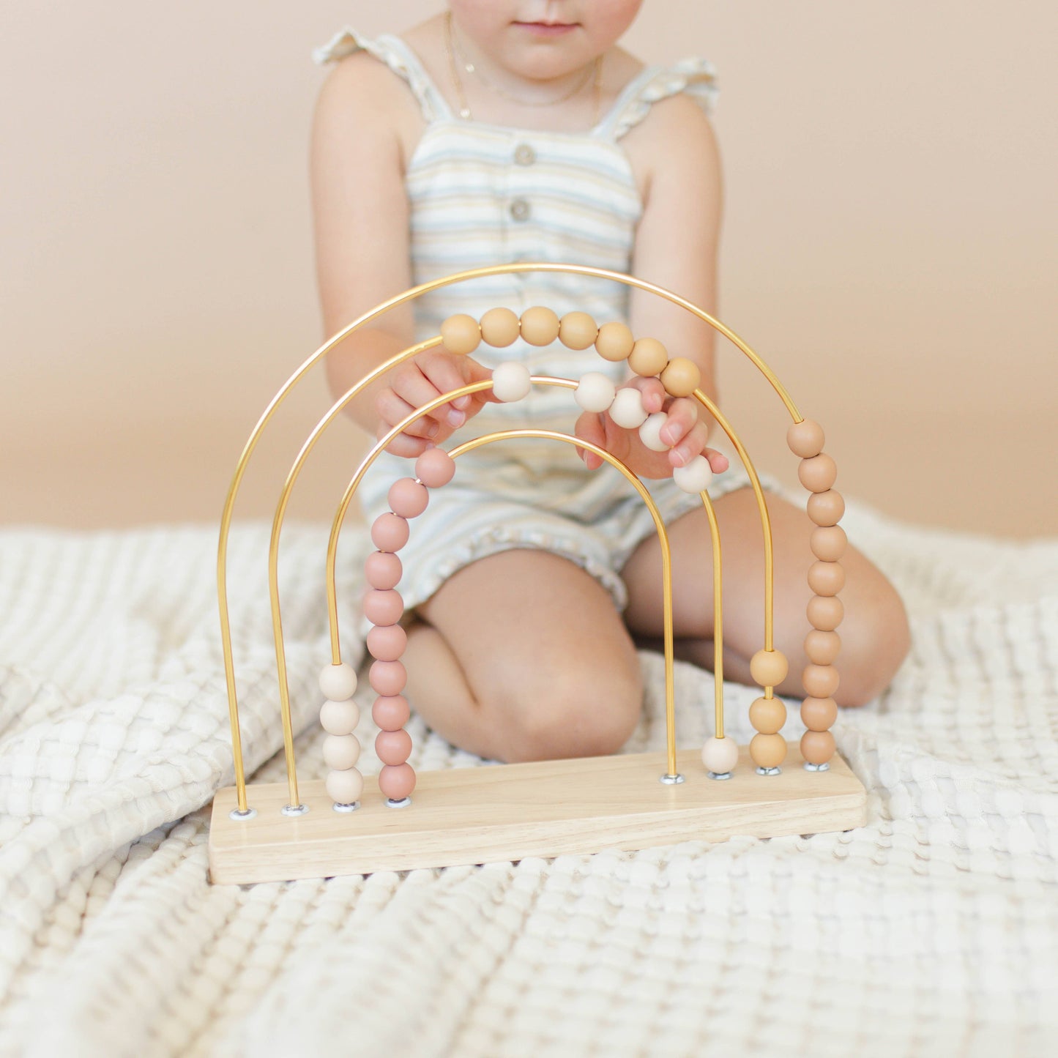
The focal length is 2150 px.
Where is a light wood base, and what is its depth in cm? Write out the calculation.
Pixel: (527, 816)
Opposite edges: (209, 842), (860, 789)
Apparent span = sqrt((860 - 209)**2 + (842 - 789)**2) = 653 px
Physical span ~ 28.0 cm
Depth = focal length * physical span / apparent span = 2150 * 28.0 / 653 = 92.2 cm
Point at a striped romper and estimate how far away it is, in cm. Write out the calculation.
Pixel: (496, 228)
Opposite edges: (522, 130), (530, 545)
Apparent span = sqrt((530 - 522)**2 + (545 - 130)**2) = 415 px
Physical span ~ 21.4 cm
Depth = focal length * physical span / apparent span = 2150 * 21.4 / 415 = 110.9 cm
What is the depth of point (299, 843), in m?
0.899
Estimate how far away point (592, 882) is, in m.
0.903
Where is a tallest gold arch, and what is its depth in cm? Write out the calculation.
Pixel: (386, 368)
Opposite edges: (217, 572), (699, 309)
Apparent span = sqrt((699 - 217)**2 + (572 - 309)**2) = 549 px
Physical span ~ 22.2 cm
Depth = focal length * physical span / apparent span = 2150 * 22.2 / 549 = 86.9 cm
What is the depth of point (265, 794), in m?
0.936
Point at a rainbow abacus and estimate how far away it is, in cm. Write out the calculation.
Pixel: (390, 639)
Opposite edges: (216, 877), (819, 449)
Apparent span = sqrt((819 - 216)**2 + (877 - 449)**2) = 739 px
Physical span ~ 31.4 cm
Depth = focal length * physical span / apparent span = 2150 * 31.4 / 739 = 91.4 cm
